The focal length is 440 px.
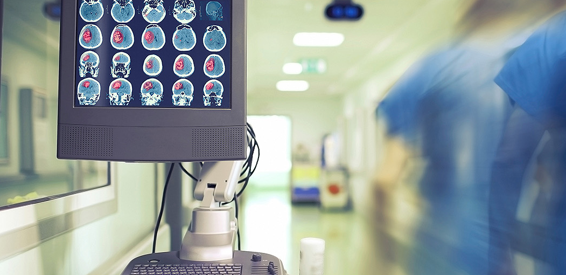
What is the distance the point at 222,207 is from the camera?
39.3 inches

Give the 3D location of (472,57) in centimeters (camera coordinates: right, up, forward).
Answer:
(188, 80, 422)

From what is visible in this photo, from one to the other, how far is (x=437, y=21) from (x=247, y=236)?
11.0 feet

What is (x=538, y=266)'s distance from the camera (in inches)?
96.2

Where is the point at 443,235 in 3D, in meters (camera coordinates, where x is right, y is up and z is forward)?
(1.88, -1.15, 5.08)

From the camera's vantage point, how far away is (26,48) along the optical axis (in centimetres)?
119

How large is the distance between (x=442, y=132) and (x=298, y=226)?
8.07 ft

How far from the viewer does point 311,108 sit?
1223 cm

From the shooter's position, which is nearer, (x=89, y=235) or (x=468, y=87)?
(x=89, y=235)

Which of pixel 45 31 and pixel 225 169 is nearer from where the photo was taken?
pixel 225 169

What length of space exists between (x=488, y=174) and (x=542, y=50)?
1.42 meters

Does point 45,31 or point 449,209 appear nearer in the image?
point 45,31

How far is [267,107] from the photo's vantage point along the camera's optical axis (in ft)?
39.7

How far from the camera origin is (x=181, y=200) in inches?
98.6

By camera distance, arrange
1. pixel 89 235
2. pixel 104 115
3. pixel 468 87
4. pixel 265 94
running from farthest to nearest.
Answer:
pixel 265 94 → pixel 468 87 → pixel 89 235 → pixel 104 115

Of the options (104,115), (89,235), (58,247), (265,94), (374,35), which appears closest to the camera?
(104,115)

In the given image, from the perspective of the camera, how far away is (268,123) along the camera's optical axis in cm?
1206

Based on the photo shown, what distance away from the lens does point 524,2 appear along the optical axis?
295 cm

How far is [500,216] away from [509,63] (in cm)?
104

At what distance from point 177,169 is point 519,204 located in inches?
79.2

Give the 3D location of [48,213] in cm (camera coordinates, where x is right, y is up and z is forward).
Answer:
(-49, -16, 95)

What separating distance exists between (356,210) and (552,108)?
6.95 meters

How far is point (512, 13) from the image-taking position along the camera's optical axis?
318 cm
